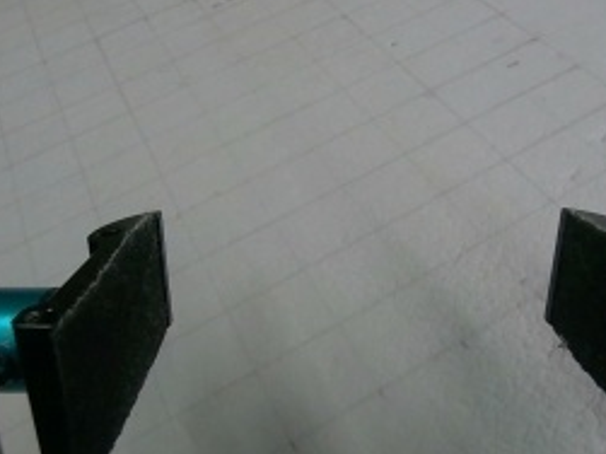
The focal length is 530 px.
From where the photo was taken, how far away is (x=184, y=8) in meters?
0.236

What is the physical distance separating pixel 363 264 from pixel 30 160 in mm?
130

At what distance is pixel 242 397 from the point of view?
0.129 meters

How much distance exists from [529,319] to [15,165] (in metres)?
0.179

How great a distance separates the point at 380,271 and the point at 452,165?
4.4 cm

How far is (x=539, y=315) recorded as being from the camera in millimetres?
130

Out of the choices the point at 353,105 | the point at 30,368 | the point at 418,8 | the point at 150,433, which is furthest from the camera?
the point at 418,8

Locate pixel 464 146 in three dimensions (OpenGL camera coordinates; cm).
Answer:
(5.1, 2.6, -16.6)

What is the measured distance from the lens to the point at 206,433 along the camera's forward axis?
4.93 inches

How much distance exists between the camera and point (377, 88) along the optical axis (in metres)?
0.187

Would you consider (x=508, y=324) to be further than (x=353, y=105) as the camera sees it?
No

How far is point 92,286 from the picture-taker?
7.2 cm

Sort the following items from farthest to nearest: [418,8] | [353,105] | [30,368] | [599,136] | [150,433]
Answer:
1. [418,8]
2. [353,105]
3. [599,136]
4. [150,433]
5. [30,368]

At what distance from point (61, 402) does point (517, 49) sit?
0.606 ft

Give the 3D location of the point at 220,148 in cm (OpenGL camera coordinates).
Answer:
(-2.8, 2.7, -18.1)

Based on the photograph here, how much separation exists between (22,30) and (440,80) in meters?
0.196

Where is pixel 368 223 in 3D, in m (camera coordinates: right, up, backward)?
(0.019, 0.001, -0.154)

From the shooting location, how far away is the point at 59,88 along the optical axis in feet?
0.704

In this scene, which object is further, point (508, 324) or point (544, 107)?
point (544, 107)

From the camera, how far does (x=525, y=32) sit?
19.3cm

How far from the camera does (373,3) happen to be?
0.712ft

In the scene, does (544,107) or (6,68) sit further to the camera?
(6,68)

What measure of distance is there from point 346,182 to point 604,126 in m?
0.082
